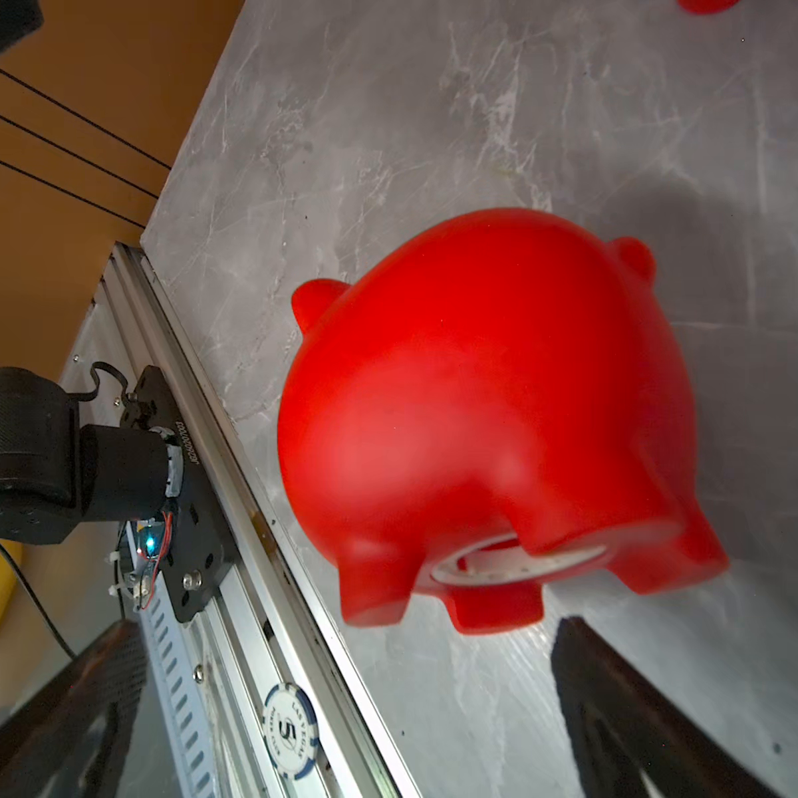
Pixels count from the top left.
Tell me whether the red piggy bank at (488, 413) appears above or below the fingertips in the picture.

above

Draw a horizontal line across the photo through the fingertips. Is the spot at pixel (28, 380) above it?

yes

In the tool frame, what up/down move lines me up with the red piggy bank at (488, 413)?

up by 1.8 inches

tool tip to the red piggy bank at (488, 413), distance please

2.1 inches

